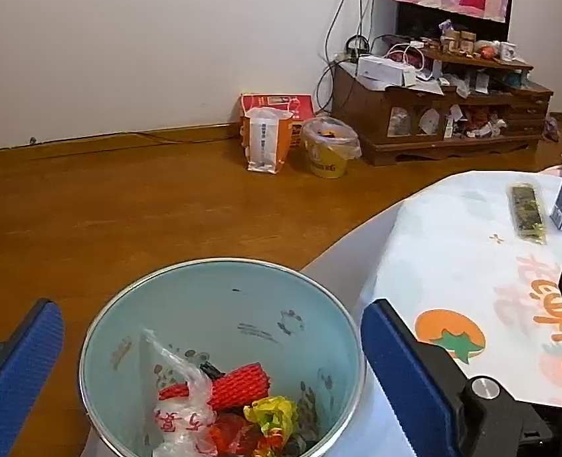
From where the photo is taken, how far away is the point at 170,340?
0.405 meters

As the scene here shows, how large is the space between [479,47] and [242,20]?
1.306 meters

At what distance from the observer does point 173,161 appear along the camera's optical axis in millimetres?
1858

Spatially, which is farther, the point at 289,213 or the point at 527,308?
the point at 289,213

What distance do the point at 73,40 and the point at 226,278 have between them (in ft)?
5.695

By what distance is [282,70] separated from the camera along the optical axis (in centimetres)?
200.5

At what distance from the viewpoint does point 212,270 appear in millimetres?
383

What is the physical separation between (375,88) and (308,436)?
5.486ft

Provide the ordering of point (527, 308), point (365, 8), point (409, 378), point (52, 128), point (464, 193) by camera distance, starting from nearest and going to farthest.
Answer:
1. point (409, 378)
2. point (527, 308)
3. point (464, 193)
4. point (52, 128)
5. point (365, 8)

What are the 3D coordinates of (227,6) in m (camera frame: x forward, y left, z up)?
(1.729, 0.224, 1.045)

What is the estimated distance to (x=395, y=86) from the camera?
173.9cm

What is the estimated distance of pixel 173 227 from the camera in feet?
4.791

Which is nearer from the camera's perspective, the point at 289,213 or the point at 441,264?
the point at 441,264

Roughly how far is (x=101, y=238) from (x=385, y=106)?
1343 mm

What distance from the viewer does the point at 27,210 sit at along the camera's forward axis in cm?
143.1

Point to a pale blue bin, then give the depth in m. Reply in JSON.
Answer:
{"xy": [138, 329], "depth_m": 0.361}

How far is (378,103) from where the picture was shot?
178.3 cm

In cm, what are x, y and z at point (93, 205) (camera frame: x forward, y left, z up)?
(151.8, 74.5, 8.7)
